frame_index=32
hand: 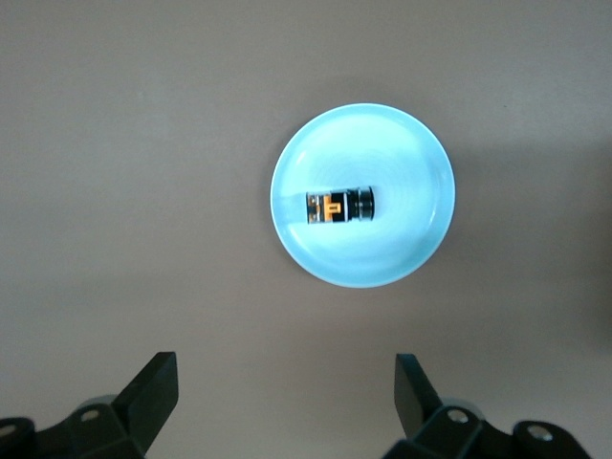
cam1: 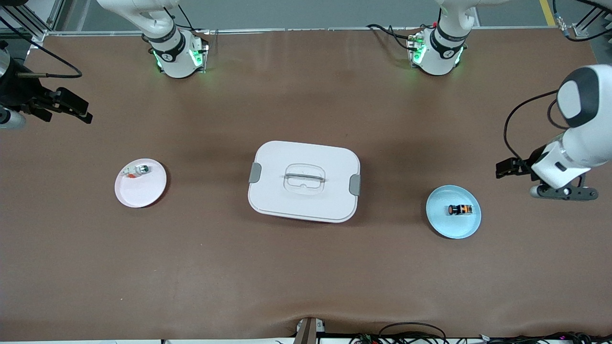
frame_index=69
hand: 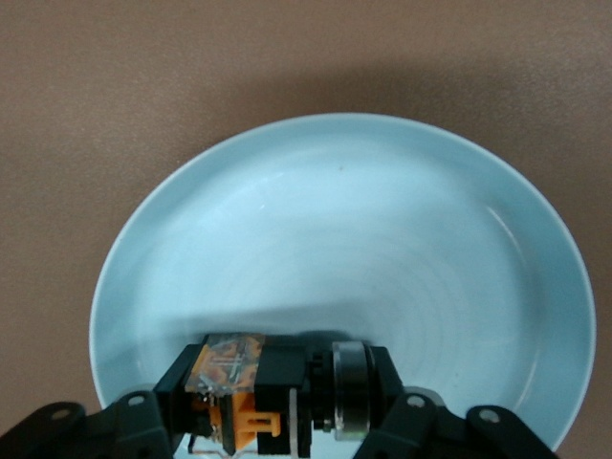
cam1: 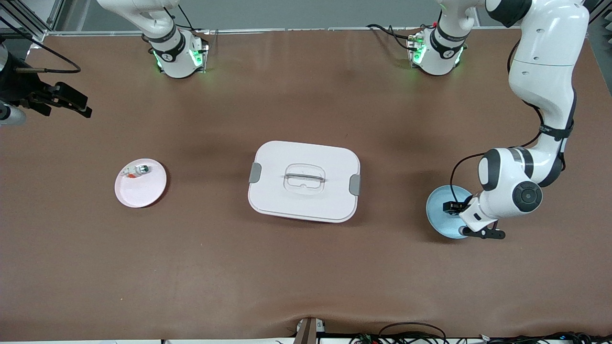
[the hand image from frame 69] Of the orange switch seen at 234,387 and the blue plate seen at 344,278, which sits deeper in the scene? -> The blue plate.
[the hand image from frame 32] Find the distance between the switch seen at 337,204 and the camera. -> Around 0.353 m.
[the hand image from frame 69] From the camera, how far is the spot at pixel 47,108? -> Around 0.131 m.
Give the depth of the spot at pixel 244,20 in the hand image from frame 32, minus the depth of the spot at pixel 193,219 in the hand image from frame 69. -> 0.223 m.
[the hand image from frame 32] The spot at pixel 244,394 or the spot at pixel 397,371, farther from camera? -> The spot at pixel 244,394.
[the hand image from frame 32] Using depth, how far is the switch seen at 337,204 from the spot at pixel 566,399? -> Around 0.363 m.
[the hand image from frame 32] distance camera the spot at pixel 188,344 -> Around 0.425 m.
